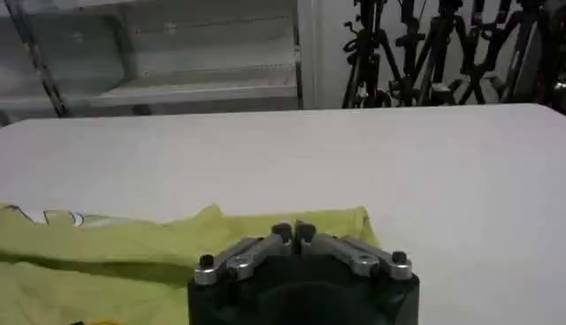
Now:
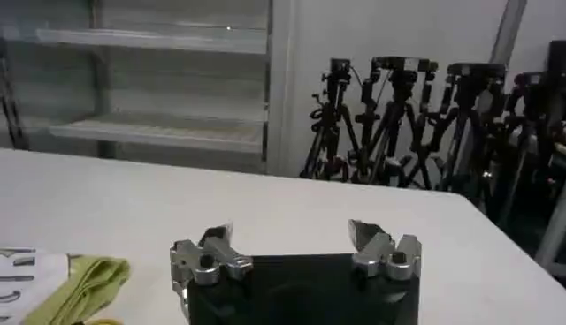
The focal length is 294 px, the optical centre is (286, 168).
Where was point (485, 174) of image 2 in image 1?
[558, 85]
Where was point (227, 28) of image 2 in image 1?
out of view
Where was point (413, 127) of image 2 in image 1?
[464, 44]
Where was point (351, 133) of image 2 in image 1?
[391, 62]
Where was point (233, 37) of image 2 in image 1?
out of view
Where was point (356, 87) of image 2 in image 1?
[395, 6]
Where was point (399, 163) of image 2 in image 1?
[448, 89]
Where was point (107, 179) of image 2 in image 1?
[149, 134]
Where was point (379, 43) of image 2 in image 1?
out of view
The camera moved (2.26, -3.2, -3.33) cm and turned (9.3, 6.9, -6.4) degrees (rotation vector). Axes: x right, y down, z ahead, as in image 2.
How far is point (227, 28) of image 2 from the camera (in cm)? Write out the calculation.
In image 1: out of view, so can't triangulate
Depth ≈ 136.9 cm
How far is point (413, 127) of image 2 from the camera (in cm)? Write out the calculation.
In image 1: (464, 44)
Lens distortion: small
Corrected for the turn = (464, 44) rotated by (-9.3, -6.9, 6.4) degrees = (421, 119)
Disparity in x = 421 - 413 = 8 px, too small to triangulate
Depth ≈ 125.5 cm
